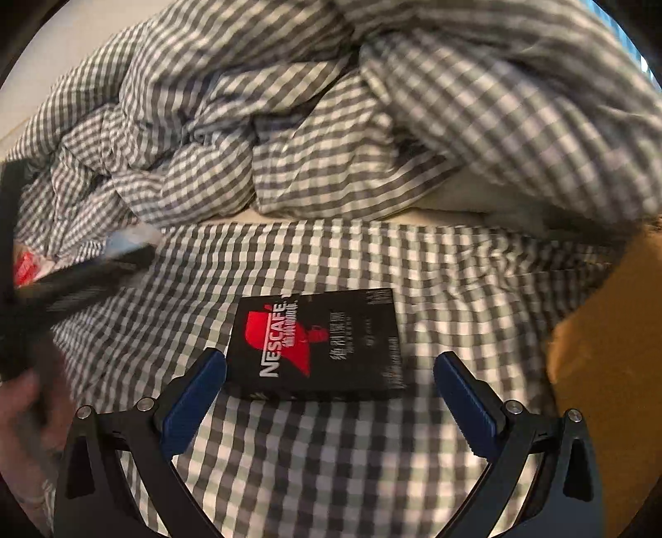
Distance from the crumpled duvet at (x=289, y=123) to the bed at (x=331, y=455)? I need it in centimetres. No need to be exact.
Around 29 centimetres, point to point.
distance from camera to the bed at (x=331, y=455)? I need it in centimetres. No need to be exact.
The bed at (x=331, y=455) sits about 13 centimetres away.
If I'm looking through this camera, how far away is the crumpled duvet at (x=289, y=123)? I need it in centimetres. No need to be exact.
It's 23 centimetres away.
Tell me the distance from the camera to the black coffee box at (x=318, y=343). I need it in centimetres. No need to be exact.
It's about 16 centimetres away.
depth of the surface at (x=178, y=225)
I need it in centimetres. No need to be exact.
About 29 centimetres from the camera.
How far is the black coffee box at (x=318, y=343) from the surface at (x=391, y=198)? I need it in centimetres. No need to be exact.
Best guess: 16 centimetres.
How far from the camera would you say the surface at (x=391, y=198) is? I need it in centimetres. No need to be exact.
Approximately 24 centimetres.
